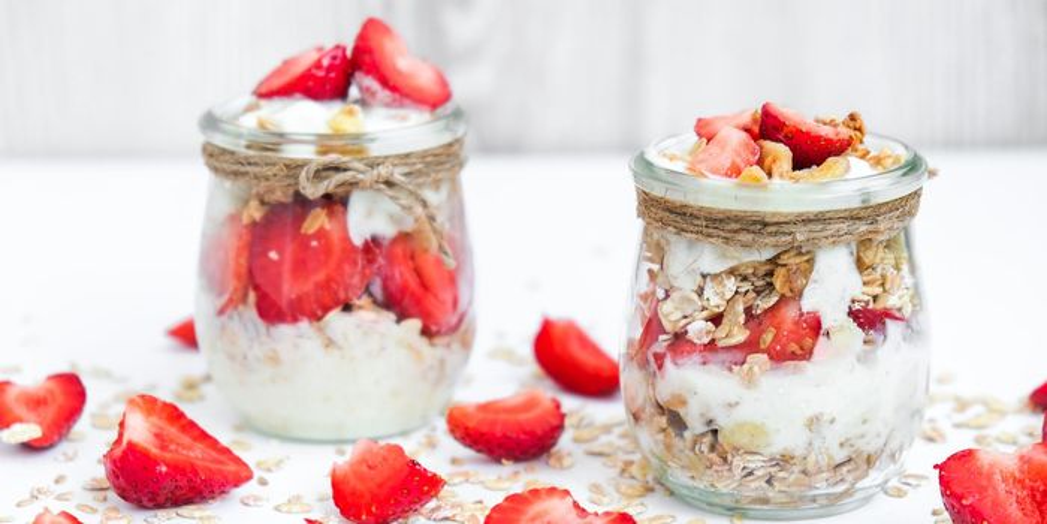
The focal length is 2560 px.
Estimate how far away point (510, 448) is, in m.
0.665
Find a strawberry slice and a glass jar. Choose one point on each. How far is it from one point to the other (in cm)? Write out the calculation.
Strawberry slice: at (168, 458), depth: about 62.7 cm
Glass jar: at (777, 336), depth: about 60.3 cm
Difference in the image plane: about 15.0 cm
Depth difference = 62.7 - 60.3 = 2.4 cm
Total distance = sqrt(difference in the image plane^2 + depth difference^2) = sqrt(15.0^2 + 2.4^2) = 15.2 cm
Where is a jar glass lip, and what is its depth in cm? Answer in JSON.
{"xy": [780, 190], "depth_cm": 59.6}
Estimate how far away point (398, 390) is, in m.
0.686
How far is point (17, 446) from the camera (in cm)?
67.5
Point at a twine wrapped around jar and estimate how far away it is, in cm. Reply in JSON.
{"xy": [777, 223], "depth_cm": 59.8}
